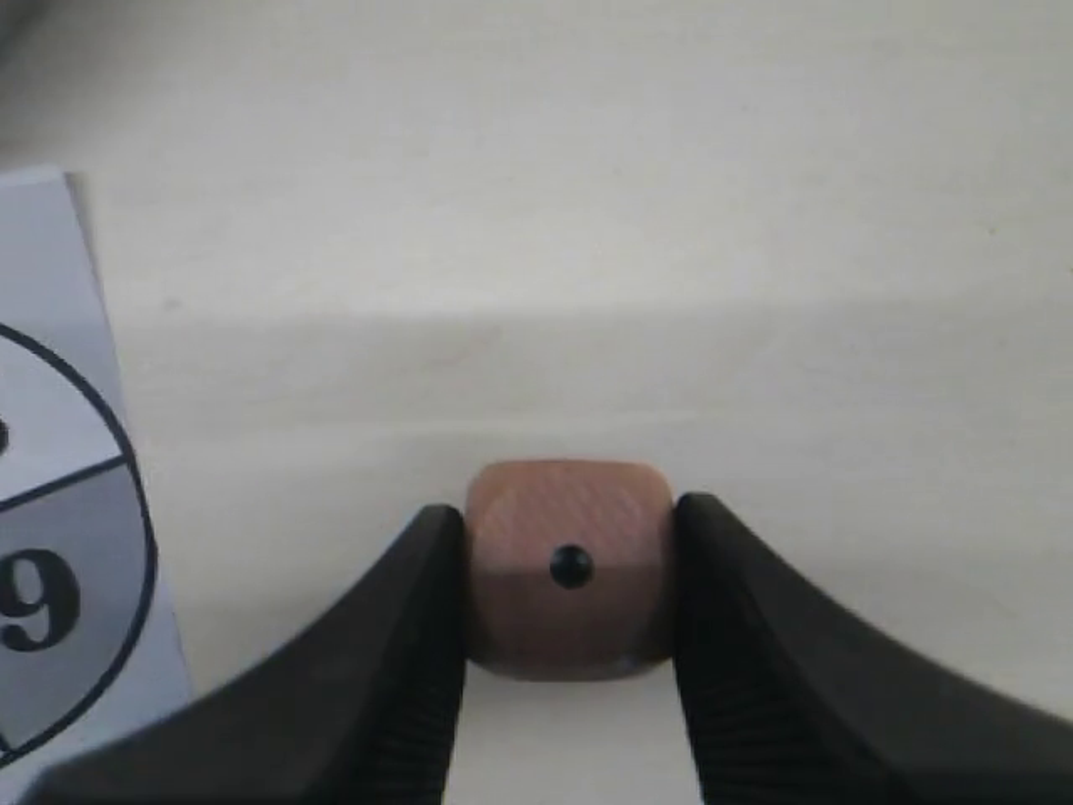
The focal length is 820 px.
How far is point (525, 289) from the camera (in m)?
0.194
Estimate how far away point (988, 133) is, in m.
0.208
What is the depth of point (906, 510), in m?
0.206
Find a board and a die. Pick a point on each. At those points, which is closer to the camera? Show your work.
Board: at (59, 554), depth: about 18.3 cm
Die: at (570, 534), depth: about 11.0 cm
Depths: 11.0 < 18.3
Answer: die
